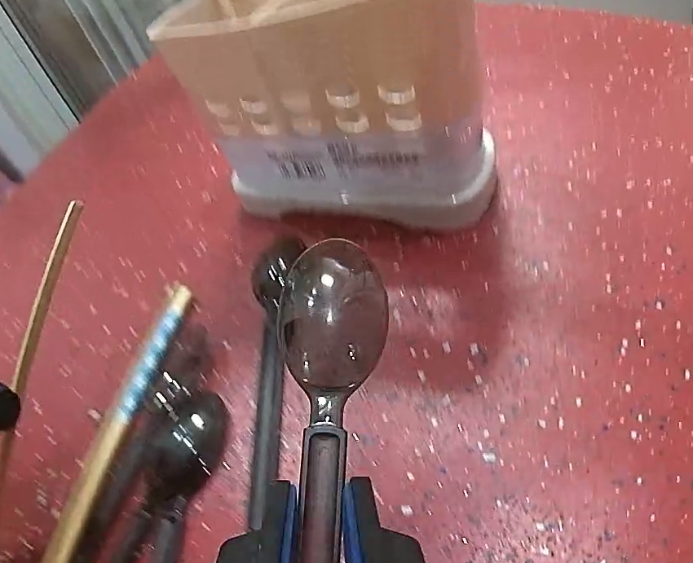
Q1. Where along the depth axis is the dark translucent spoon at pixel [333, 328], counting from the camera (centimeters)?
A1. 13.6cm

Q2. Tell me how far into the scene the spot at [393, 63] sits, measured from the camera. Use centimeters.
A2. 19.4cm

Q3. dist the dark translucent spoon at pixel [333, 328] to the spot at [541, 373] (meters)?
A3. 0.103m

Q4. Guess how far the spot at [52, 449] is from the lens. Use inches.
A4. 9.0in

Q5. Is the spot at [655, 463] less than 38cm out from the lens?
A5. yes

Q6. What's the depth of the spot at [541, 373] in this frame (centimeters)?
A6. 19.1cm

